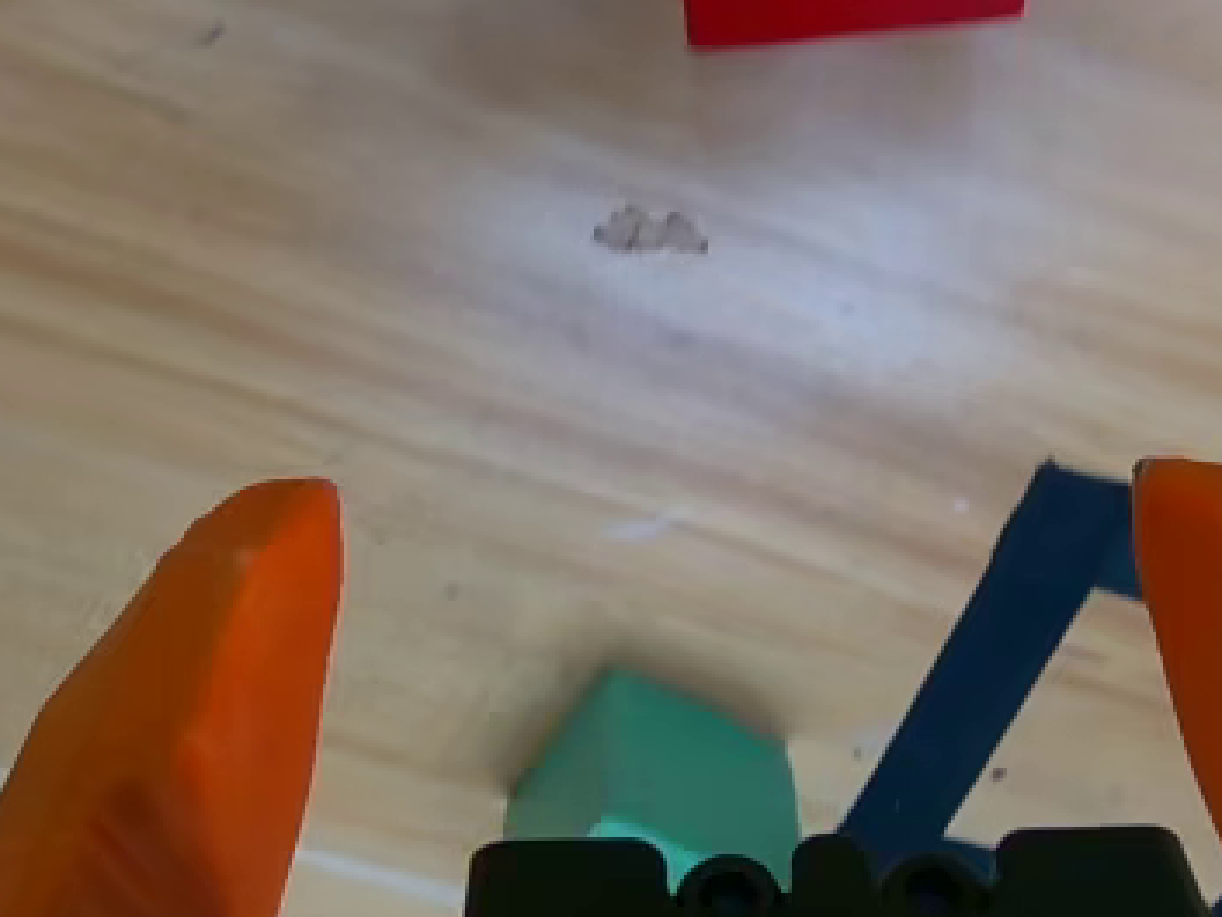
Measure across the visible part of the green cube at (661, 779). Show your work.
Real size ≈ 4.9 cm
Edges: (544, 747), (798, 818)
Size in pixels = √((798 − 544)² + (818 − 747)²) = 264 px
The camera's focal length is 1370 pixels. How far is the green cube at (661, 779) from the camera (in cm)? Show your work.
Distance = focal length × real size / size in pixels = 1370 × 4.9 / 264 = 25.4 cm
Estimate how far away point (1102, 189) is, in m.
0.211
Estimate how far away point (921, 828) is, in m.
0.272
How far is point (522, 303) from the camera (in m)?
0.220
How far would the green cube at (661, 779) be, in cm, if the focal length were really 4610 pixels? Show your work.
Distance = focal length × real size / size in pixels = 4610 × 4.9 / 264 = 85.6 cm
